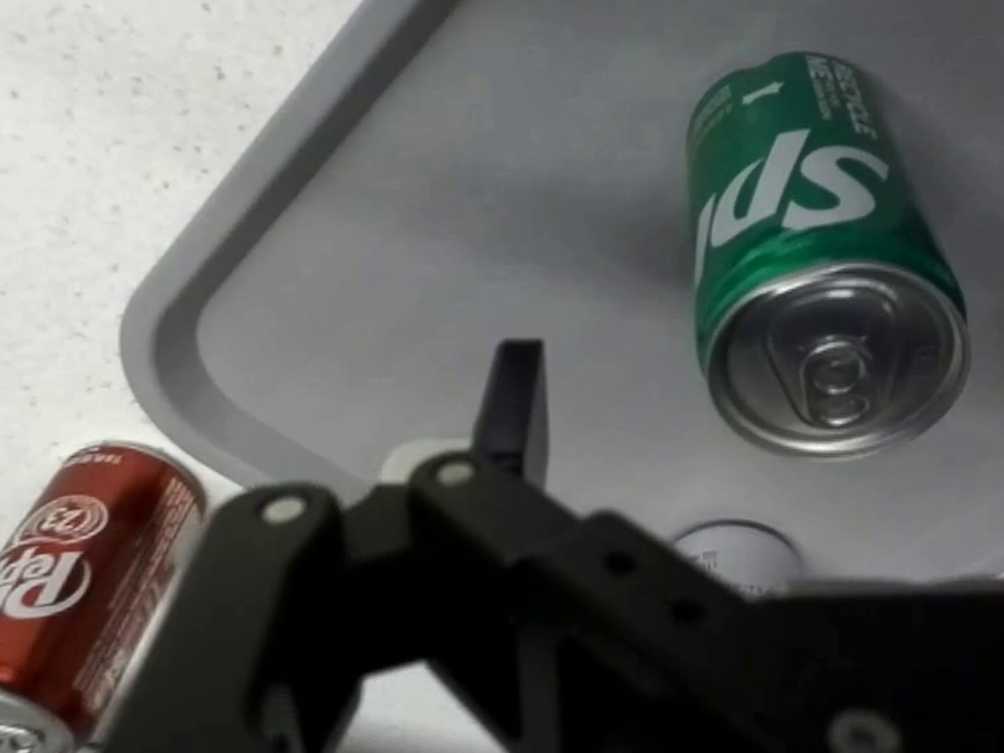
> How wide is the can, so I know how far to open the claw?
Approximately 5.1 cm.
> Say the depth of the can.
Close to 20.9 cm.
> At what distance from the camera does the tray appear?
Looks like 28.2 cm.
